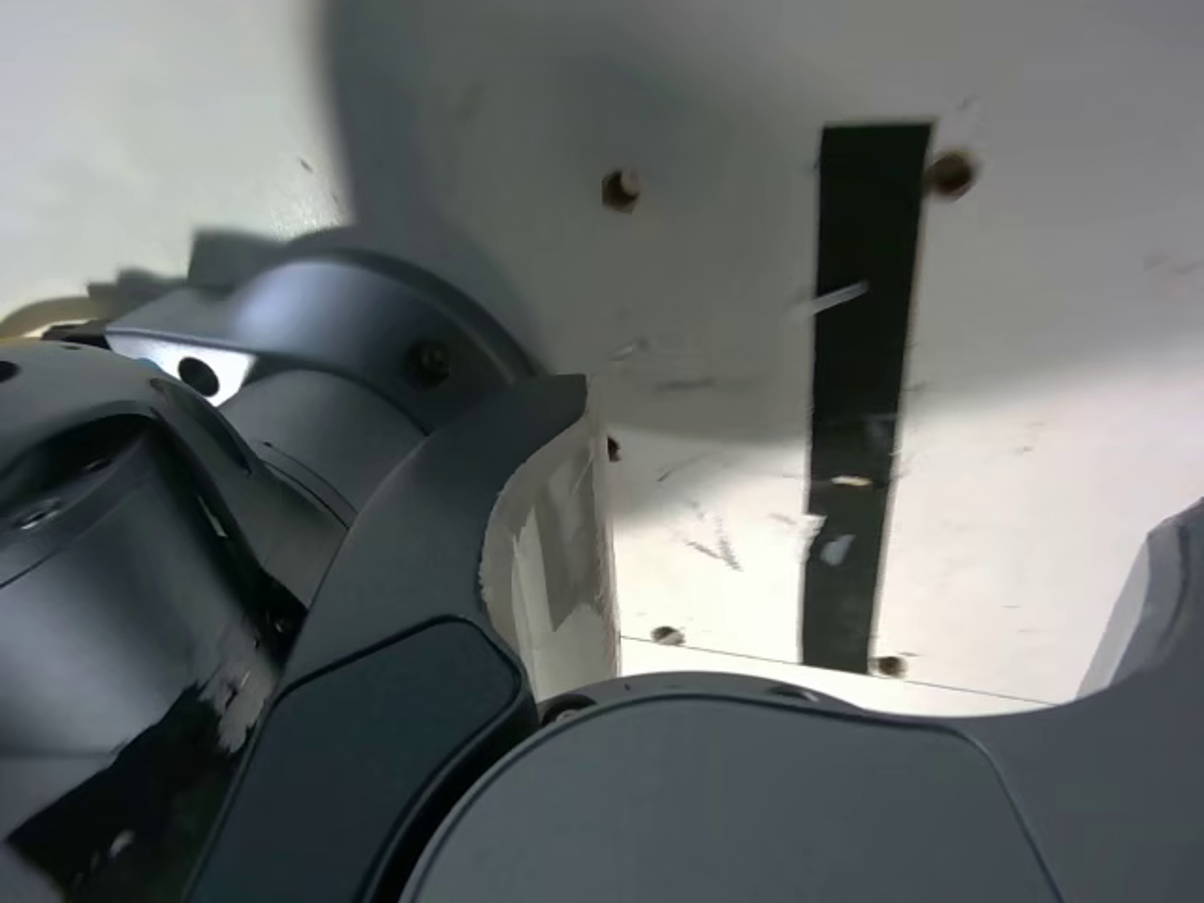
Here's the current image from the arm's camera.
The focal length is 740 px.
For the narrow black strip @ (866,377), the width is 2cm.
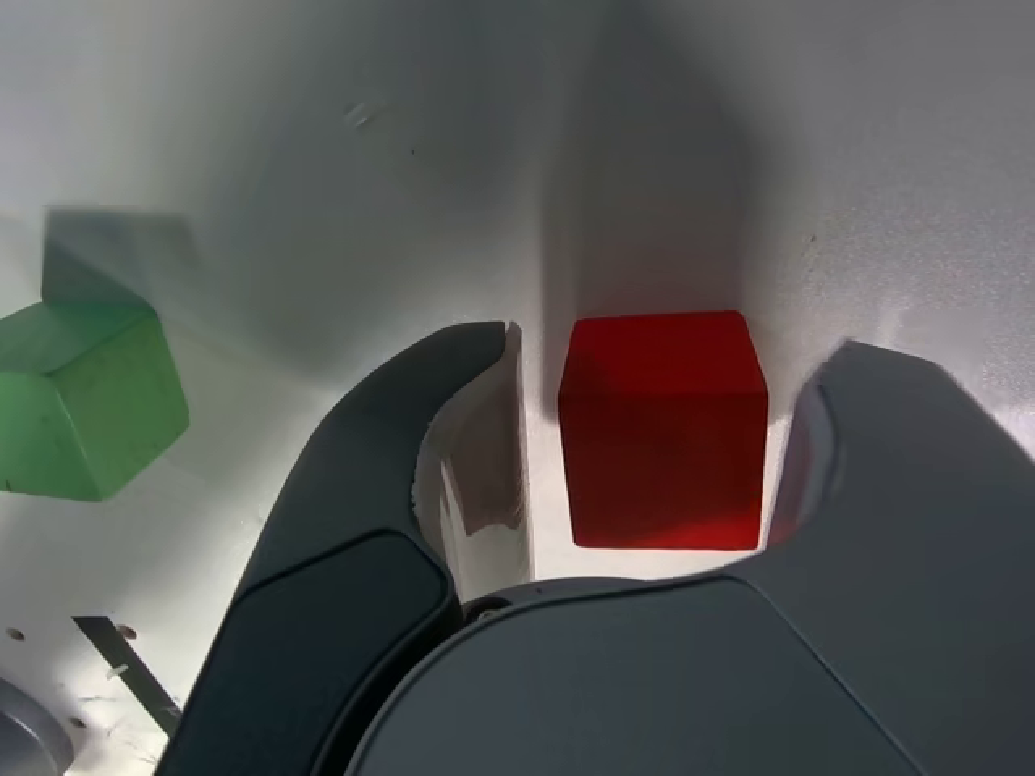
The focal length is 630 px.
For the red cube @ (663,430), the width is 4cm.
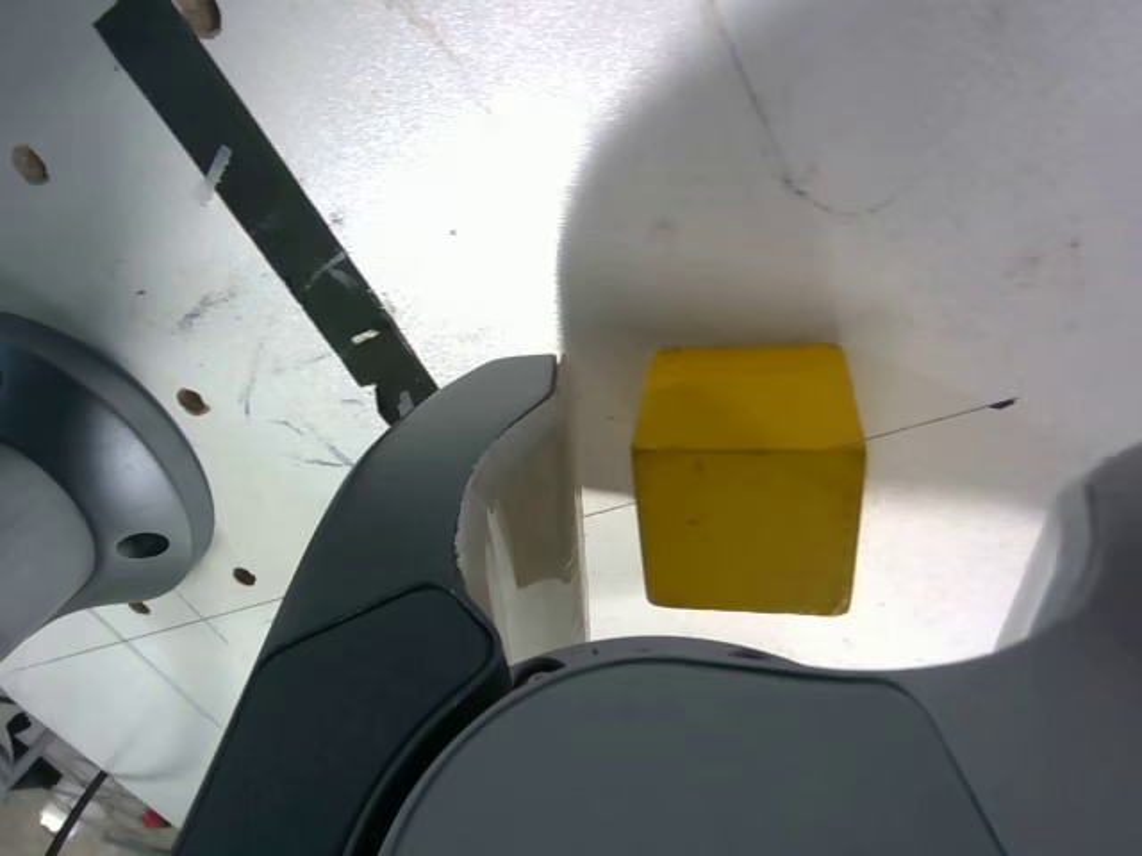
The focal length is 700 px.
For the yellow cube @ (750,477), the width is 4cm.
